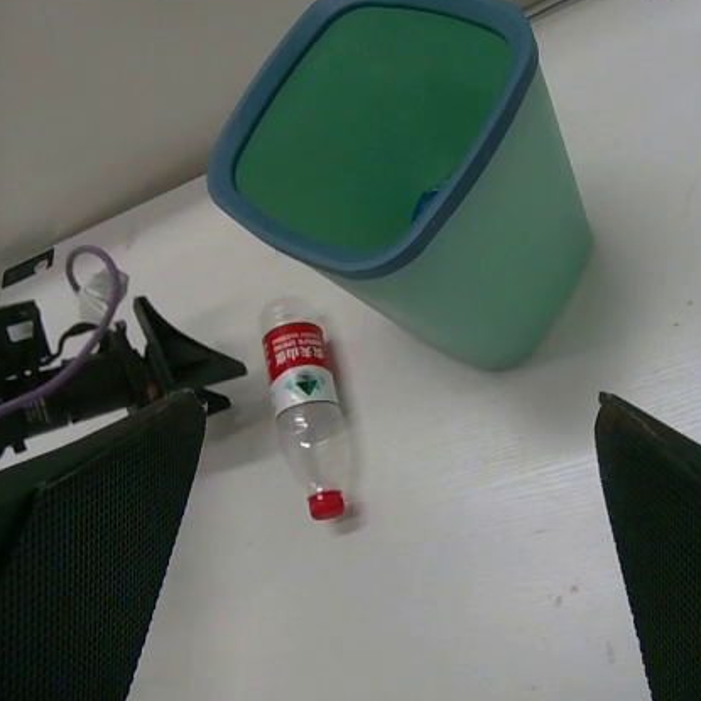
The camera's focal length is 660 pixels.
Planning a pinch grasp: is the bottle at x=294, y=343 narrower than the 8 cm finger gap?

Yes.

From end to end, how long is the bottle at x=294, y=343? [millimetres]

Around 228 mm.

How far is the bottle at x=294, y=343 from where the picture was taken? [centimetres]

Around 65.5 cm.

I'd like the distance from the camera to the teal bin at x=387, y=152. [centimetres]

Around 58.9 cm.

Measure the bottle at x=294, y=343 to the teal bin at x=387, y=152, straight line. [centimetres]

Around 20.6 cm.

